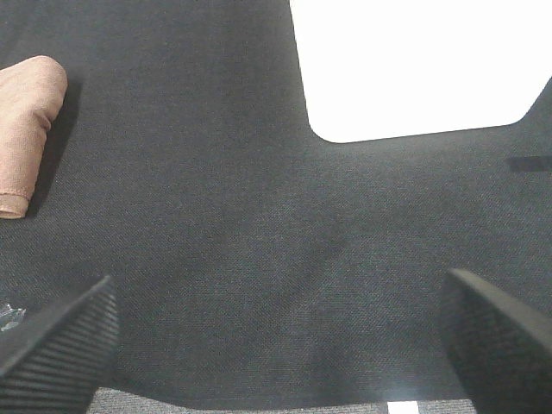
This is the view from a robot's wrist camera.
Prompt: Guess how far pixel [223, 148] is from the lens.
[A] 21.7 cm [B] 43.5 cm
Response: [B] 43.5 cm

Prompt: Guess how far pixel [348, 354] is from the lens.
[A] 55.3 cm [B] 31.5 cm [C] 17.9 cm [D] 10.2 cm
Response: [B] 31.5 cm

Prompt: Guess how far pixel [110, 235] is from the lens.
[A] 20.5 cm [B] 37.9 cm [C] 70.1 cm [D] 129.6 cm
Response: [B] 37.9 cm

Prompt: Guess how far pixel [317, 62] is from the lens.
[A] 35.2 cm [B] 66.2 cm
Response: [A] 35.2 cm

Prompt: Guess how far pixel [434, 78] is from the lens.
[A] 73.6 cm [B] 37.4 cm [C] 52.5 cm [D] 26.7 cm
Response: [B] 37.4 cm

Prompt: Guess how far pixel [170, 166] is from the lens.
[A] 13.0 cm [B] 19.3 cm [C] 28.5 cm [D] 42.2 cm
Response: [D] 42.2 cm

